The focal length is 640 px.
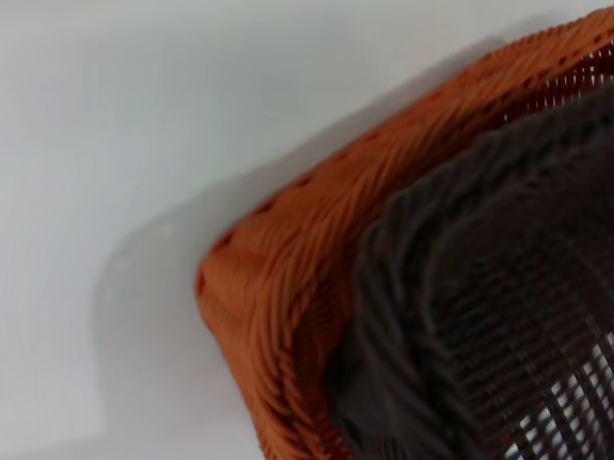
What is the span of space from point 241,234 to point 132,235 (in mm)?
43

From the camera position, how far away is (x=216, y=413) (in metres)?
0.31

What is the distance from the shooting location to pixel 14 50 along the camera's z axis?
0.706 feet

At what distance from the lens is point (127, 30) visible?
237 mm

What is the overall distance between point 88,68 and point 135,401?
140 millimetres

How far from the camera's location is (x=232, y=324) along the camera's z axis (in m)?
0.23

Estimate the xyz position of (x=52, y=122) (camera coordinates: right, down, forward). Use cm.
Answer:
(-8.9, -3.8, 22.9)

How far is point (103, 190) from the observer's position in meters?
0.25

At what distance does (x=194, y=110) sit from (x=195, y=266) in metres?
0.07

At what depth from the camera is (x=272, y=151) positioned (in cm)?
29.4

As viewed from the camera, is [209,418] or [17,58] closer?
[17,58]

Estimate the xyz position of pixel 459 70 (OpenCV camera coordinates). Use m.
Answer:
(0.085, -0.089, 0.361)

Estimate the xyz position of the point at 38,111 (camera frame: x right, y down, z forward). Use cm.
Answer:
(-9.2, -4.1, 22.5)

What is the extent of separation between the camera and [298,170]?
12.05 inches

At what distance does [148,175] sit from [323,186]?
6.9 centimetres

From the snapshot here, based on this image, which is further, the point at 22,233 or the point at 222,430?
the point at 222,430

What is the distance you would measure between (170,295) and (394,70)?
0.16 m

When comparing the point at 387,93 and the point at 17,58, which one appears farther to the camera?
the point at 387,93

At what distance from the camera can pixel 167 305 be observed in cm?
28.0

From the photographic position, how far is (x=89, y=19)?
228 millimetres

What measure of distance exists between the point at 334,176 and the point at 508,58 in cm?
11.8
